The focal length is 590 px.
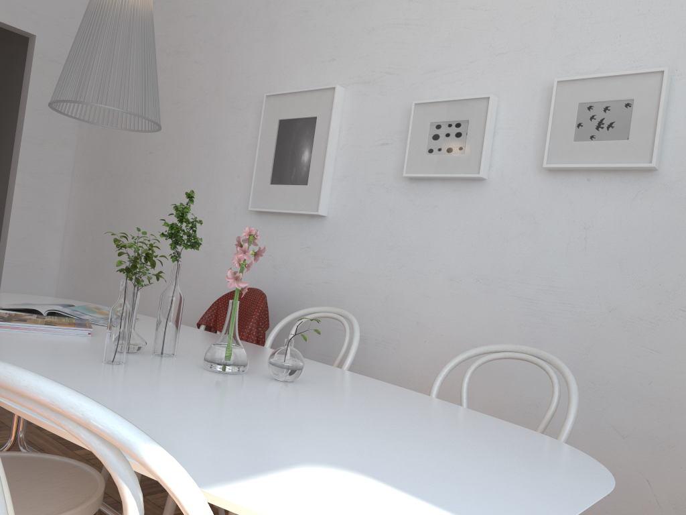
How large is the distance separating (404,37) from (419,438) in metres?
1.68

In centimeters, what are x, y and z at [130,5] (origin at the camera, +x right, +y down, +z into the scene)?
(-61, -76, 171)

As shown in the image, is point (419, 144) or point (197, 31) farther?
point (197, 31)

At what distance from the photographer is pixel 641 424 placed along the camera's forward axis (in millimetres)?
1612

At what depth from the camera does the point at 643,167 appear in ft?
5.36

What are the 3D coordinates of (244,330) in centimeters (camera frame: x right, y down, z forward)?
(-36, 23, 217)

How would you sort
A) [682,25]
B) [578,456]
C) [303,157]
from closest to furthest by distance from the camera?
[578,456], [682,25], [303,157]

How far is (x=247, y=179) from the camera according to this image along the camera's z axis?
2.75 meters

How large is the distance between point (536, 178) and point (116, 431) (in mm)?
1634

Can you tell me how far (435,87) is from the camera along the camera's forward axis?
84.1 inches

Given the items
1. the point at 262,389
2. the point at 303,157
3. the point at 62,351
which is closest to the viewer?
the point at 262,389

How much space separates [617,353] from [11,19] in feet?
12.1

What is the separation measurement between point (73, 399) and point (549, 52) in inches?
71.3

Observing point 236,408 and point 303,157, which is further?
point 303,157

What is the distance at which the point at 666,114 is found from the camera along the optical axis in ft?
5.40

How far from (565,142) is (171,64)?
2.29m

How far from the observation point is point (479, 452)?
100 centimetres

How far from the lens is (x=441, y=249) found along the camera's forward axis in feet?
6.75

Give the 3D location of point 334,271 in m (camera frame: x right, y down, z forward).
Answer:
(-0.03, 0.02, 2.36)

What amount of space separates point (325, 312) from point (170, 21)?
2184mm

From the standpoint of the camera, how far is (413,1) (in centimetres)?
224

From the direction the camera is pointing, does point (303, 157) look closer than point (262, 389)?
No

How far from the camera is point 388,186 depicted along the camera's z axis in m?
2.23
